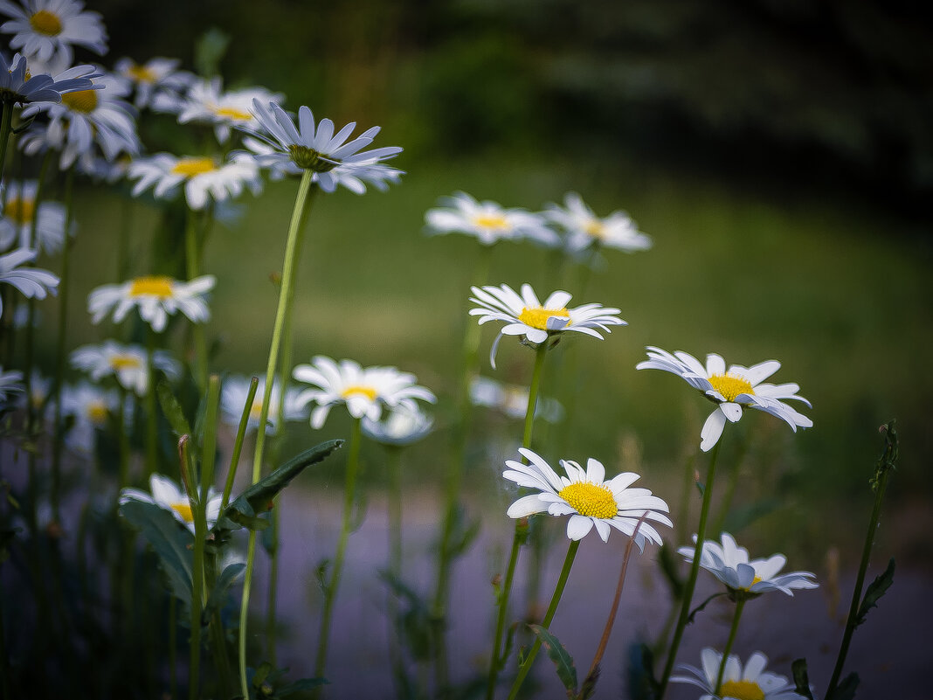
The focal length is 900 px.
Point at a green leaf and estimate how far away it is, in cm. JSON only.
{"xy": [164, 544], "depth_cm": 26.9}
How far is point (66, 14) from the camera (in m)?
0.325
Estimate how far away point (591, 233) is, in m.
0.423
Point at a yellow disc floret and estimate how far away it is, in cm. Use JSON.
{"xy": [590, 499], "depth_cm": 24.7}
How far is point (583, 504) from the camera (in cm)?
24.5
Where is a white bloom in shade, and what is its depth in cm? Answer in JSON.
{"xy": [730, 389], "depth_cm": 25.6}
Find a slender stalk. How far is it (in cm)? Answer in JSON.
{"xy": [341, 549], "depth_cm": 32.8}
